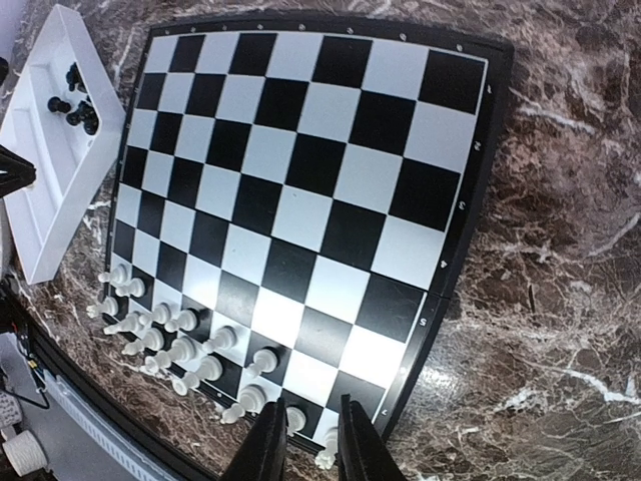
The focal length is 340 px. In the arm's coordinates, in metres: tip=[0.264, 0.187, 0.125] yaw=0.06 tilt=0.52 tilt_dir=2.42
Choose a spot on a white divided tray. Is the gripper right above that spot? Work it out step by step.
White divided tray: at (72, 160)
Spot straight below the gripper: (381, 320)
Error right in the picture ≈ -0.338 m
Error up in the picture ≈ 0.126 m
Picture right, in the arm's axes = (cos(yaw), sin(yaw)) = (cos(0.06), sin(0.06)) = (0.998, 0.060)
Picture up, in the arm's axes = (-sin(yaw), cos(yaw)) = (-0.060, 0.998)
Move = error right × picture right + error up × picture up = -0.338 × (0.998, 0.060) + 0.126 × (-0.060, 0.998) = (-0.345, 0.105) m
Target = tip + move = (0.264, 0.187) + (-0.345, 0.105) = (-0.081, 0.292) m
Distance to move = √((-0.345)² + 0.105²) = 0.361 m
Lined up (within 0.02 m)? 0.361 ≥ 0.02, so no
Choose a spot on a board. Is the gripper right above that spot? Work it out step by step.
Board: at (303, 165)
Spot straight below the gripper: (381, 320)
Error right in the picture ≈ -0.044 m
Error up in the picture ≈ 0.086 m
Picture right, in the arm's axes = (cos(yaw), sin(yaw)) = (cos(0.06), sin(0.06)) = (0.998, 0.060)
Picture up, in the arm's axes = (-sin(yaw), cos(yaw)) = (-0.060, 0.998)
Move = error right × picture right + error up × picture up = -0.044 × (0.998, 0.060) + 0.086 × (-0.060, 0.998) = (-0.049, 0.083) m
Target = tip + move = (0.264, 0.187) + (-0.049, 0.083) = (0.215, 0.270) m
Distance to move = √((-0.049)² + 0.083²) = 0.096 m
Lined up (within 0.02 m)? 0.096 ≥ 0.02, so no
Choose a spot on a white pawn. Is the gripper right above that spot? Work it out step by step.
White pawn: at (210, 370)
Spot straight below the gripper: (381, 320)
Error right in the picture ≈ -0.116 m
Error up in the picture ≈ -0.050 m
Picture right, in the arm's axes = (cos(yaw), sin(yaw)) = (cos(0.06), sin(0.06)) = (0.998, 0.060)
Picture up, in the arm's axes = (-sin(yaw), cos(yaw)) = (-0.060, 0.998)
Move = error right × picture right + error up × picture up = -0.116 × (0.998, 0.060) + (-0.050) × (-0.060, 0.998) = (-0.113, -0.057) m
Target = tip + move = (0.264, 0.187) + (-0.113, -0.057) = (0.151, 0.130) m
Distance to move = √((-0.113)² + (-0.057)²) = 0.127 m
Lined up (within 0.02 m)? 0.127 ≥ 0.02, so no
